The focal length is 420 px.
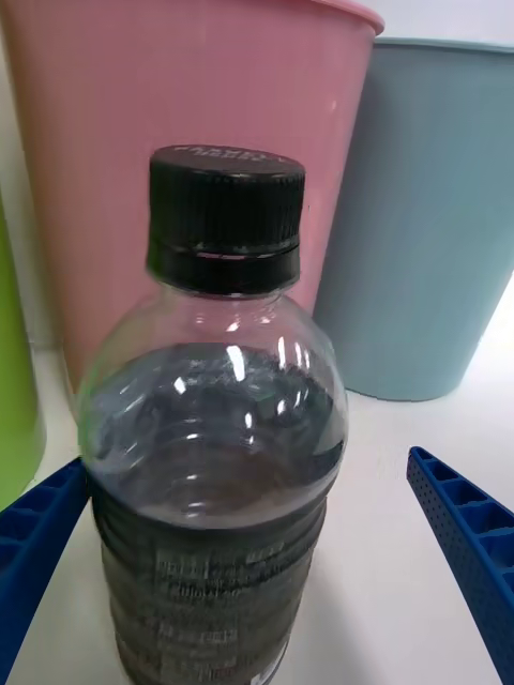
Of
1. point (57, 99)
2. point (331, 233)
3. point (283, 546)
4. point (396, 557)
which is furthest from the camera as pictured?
point (331, 233)

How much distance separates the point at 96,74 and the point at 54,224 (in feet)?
0.223

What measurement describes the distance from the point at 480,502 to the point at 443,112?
0.647 feet

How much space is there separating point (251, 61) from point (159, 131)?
37 mm

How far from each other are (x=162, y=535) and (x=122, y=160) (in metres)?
0.126

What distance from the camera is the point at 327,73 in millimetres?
151

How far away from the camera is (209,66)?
0.437 ft

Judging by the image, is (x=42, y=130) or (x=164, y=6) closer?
(x=164, y=6)

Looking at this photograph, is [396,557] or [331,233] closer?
[396,557]

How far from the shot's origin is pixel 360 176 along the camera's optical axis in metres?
0.253

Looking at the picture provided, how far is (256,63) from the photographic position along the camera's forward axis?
0.445 ft

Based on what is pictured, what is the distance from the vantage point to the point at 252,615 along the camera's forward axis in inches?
4.33

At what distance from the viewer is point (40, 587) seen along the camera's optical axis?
4.20 inches

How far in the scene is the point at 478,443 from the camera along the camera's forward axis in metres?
0.291

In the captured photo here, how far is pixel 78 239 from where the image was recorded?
0.175m

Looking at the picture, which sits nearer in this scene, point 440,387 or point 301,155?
point 301,155

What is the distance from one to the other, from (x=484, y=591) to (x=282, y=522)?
50 millimetres

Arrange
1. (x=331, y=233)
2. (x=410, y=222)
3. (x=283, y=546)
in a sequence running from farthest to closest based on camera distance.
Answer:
(x=331, y=233)
(x=410, y=222)
(x=283, y=546)

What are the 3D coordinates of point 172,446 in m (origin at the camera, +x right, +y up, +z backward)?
(-0.018, -0.022, -0.089)

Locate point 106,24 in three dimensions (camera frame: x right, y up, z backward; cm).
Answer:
(-4.5, 9.8, -12.7)

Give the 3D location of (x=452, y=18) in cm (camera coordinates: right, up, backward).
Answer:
(17.4, 28.8, -36.8)

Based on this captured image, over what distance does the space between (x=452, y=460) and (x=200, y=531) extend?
0.239 meters

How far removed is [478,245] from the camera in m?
0.256
